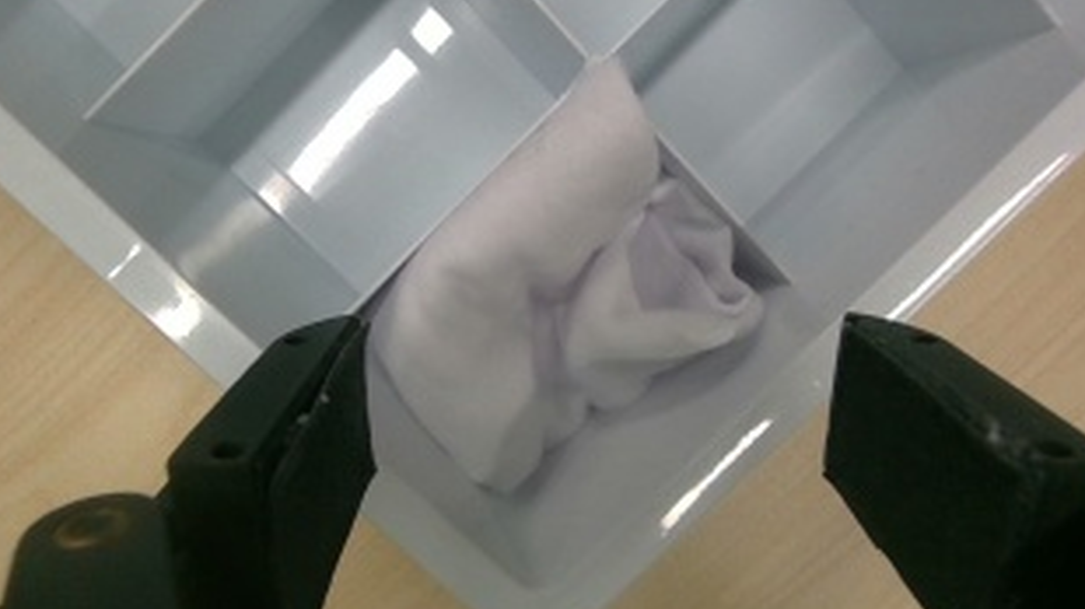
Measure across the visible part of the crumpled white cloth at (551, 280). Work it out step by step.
True span ≈ 7.4 cm
Opposite edges: (390, 391), (687, 187)
Span in pixels = √((687 - 390)² + (391 - 187)²) = 360 px
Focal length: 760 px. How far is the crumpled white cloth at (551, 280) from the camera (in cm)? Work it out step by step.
Depth = focal length · true span / span in pixels = 760 · 7.4 / 360 = 15.6 cm
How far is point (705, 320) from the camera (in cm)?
14.6
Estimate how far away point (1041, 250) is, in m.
0.22
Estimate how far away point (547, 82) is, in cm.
19.0
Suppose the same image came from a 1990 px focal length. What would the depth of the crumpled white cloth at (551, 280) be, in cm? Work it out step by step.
Depth = focal length · true span / span in pixels = 1990 · 7.4 / 360 = 40.9 cm
